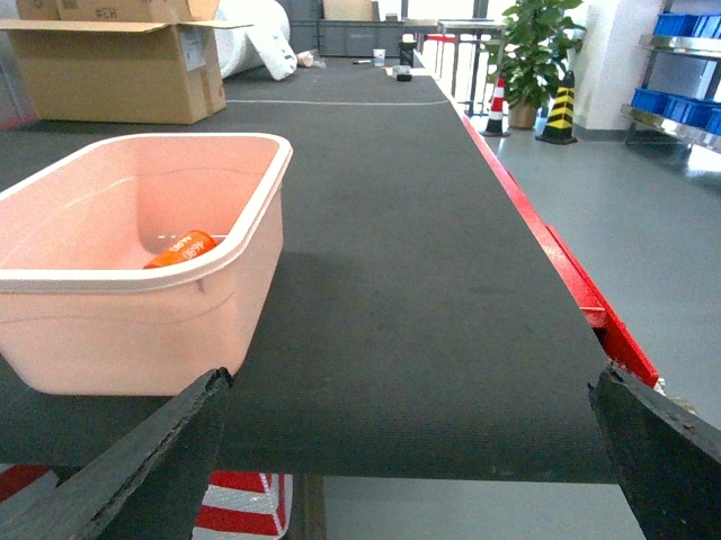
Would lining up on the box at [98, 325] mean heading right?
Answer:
no
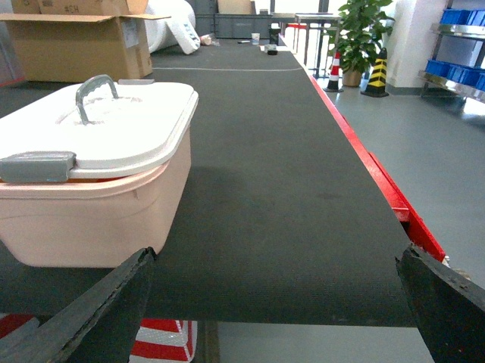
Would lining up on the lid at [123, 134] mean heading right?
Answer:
no
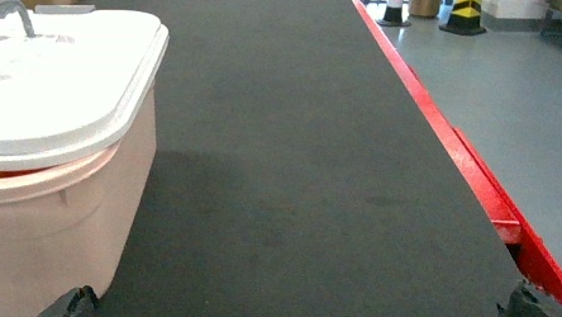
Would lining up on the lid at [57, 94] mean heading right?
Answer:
no
